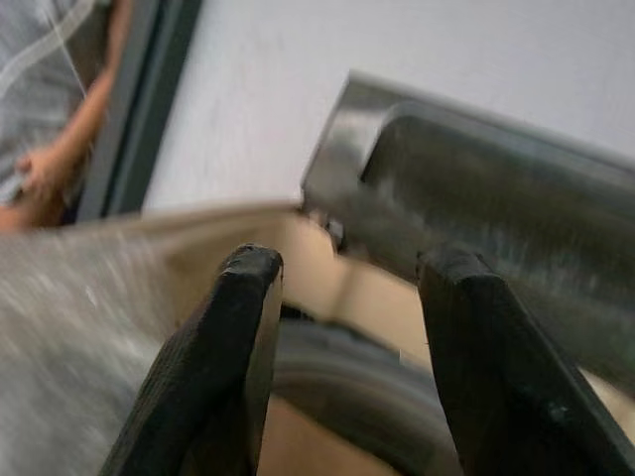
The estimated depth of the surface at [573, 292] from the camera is 34.3cm.
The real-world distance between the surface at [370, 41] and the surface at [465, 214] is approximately 31.1cm.
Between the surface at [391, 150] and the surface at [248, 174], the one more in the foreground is the surface at [391, 150].
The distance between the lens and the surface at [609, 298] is 33.3cm.
